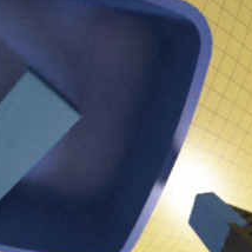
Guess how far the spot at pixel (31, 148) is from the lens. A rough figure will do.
101mm
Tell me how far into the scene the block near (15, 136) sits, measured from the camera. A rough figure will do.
98mm
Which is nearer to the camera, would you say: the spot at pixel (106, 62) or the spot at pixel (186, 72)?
the spot at pixel (186, 72)
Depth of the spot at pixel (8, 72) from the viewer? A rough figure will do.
104mm
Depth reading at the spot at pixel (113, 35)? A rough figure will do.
112mm
